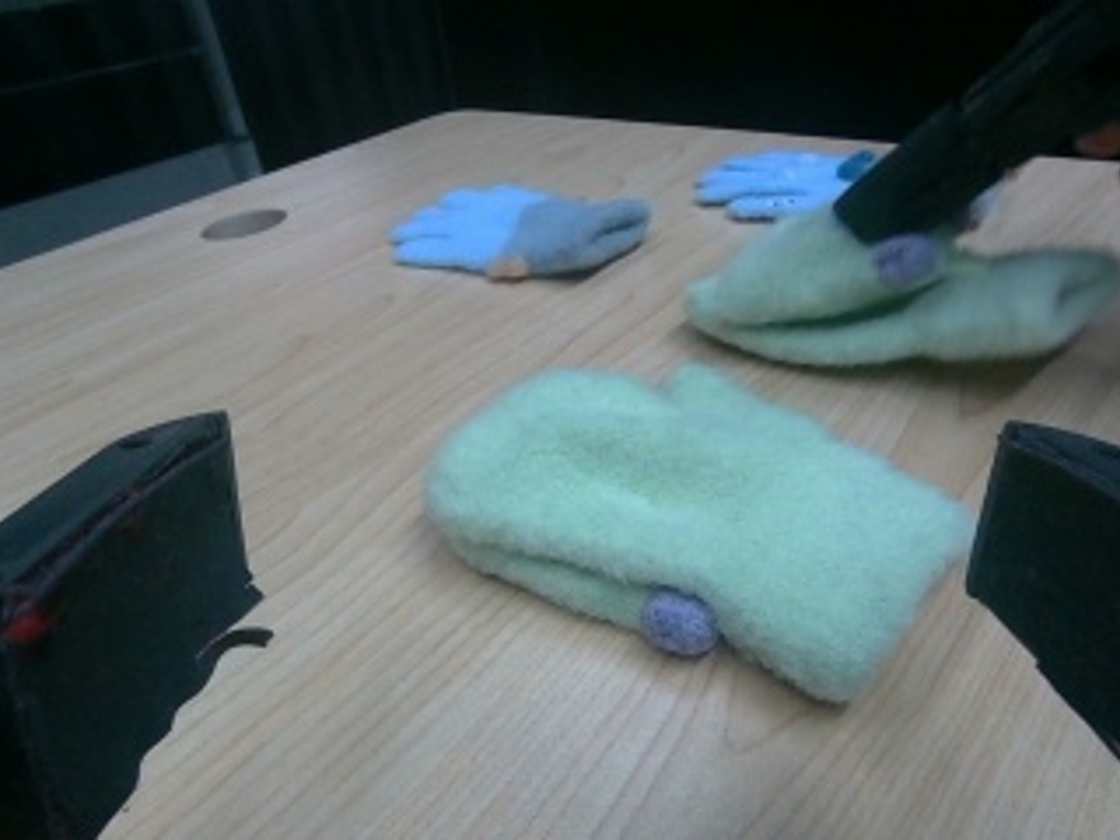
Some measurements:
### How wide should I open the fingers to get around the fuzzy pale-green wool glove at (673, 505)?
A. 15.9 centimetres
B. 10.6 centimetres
B

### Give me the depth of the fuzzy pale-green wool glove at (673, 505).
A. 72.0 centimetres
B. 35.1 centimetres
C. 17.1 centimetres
C

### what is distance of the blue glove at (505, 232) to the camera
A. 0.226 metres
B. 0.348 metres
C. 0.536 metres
B

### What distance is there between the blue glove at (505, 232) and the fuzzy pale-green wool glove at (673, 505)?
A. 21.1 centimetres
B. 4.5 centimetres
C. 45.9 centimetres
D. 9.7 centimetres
A

